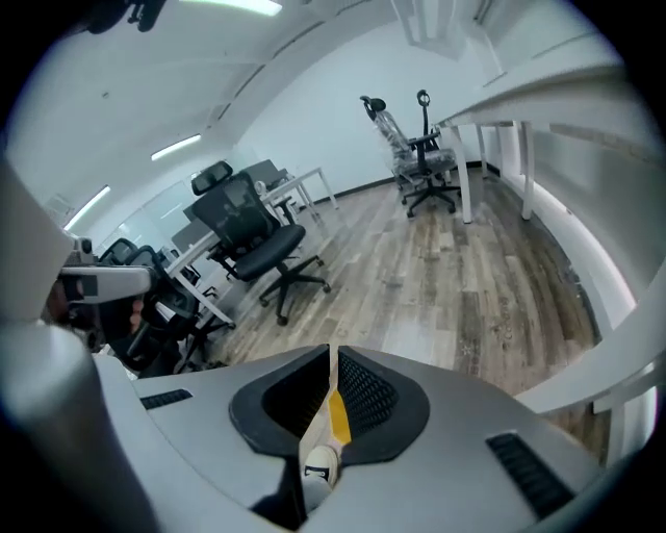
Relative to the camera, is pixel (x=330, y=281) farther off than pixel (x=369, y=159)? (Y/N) N
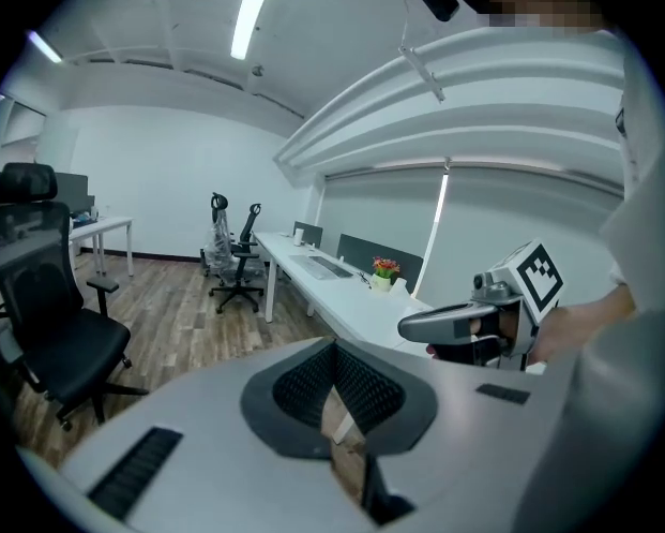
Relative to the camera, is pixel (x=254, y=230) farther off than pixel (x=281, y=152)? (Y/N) Y
